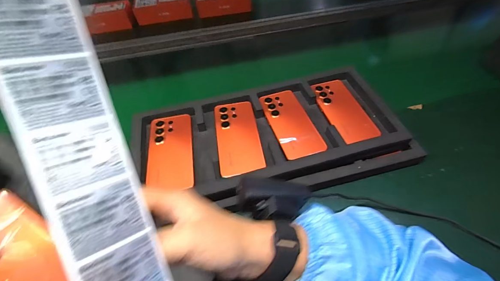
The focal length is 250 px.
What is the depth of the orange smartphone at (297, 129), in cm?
48.6
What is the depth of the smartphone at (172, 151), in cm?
45.3
